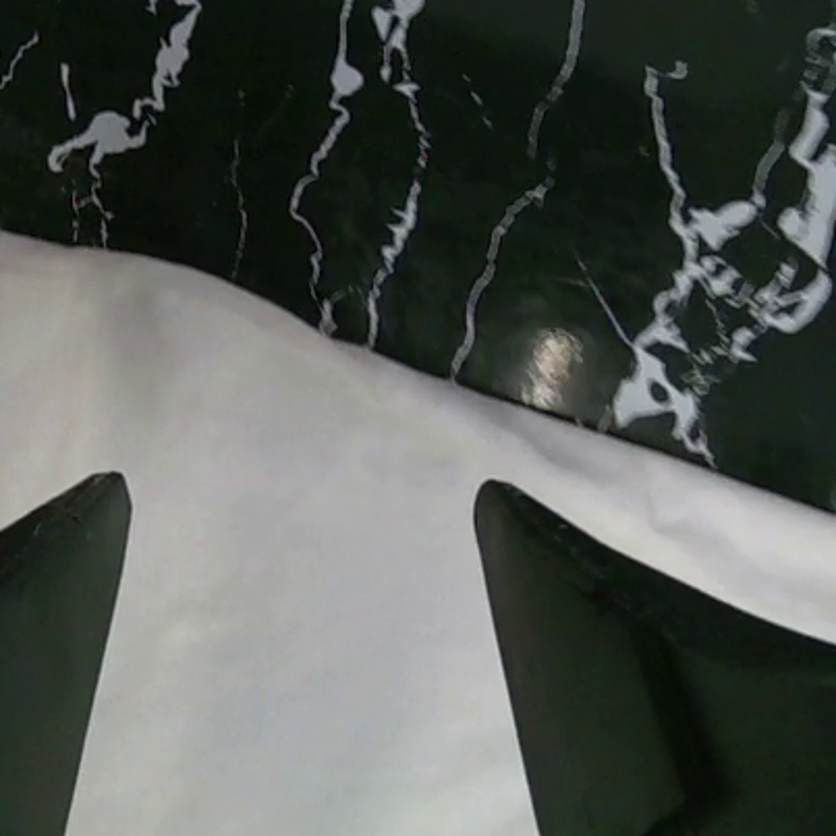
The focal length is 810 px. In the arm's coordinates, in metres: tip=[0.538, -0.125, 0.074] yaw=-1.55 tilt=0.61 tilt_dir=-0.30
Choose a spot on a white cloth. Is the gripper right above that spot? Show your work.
White cloth: pixel (301, 716)
Going straight down, the gripper lands at: (252, 400)
Error right in the image ~ 0.014 m
Error up in the image ~ -0.100 m
Image right, in the arm's axes = (cos(yaw), sin(yaw)) = (cos(-1.55), sin(-1.55)) = (0.021, -1.000)
Image up, in the arm's axes = (-sin(yaw), cos(yaw)) = (1.000, 0.021)
Move = error right * image right + error up * image up = 0.014 * (0.021, -1.000) + (-0.100) * (1.000, 0.021) = (-0.100, -0.016) m
Goal = tip + move = (0.538, -0.125) + (-0.100, -0.016) = (0.438, -0.141) m
Distance to move = sqrt((-0.100)**2 + (-0.016)**2) = 0.101 m
Lined up (within 0.02 m)? 0.101 >= 0.02, so no
